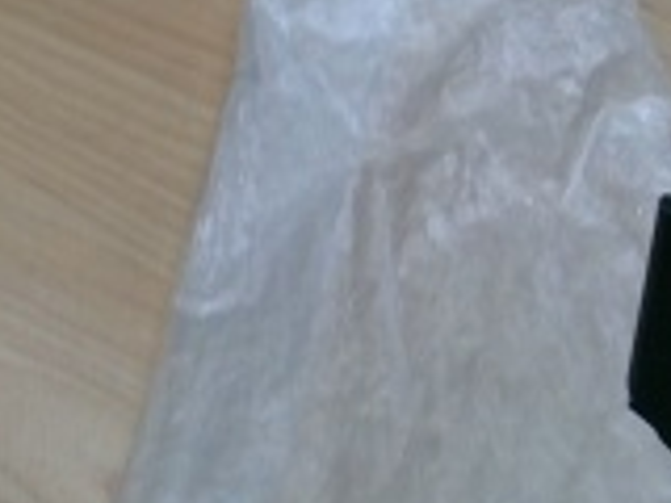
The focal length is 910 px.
### Guess how far point column 564, row 362 is from the lens. Use a full sentence.
The z-distance from the camera to point column 564, row 362 is 8.0 inches.

### Distance of point column 375, row 161 from the lens? Use a full sentence.
The distance between the lens and point column 375, row 161 is 9.6 inches.

### i need the depth for point column 626, row 446
Use a full sentence.
The camera is separated from point column 626, row 446 by 7.5 inches.

### What's the straight distance from point column 429, row 10 over to point column 2, row 274? Use a full sentence.
The Euclidean distance from point column 429, row 10 to point column 2, row 274 measures 5.9 inches.

### how far away is point column 626, row 446 from point column 375, row 161
Use a full sentence.
Between point column 375, row 161 and point column 626, row 446, the distance is 3.6 inches.

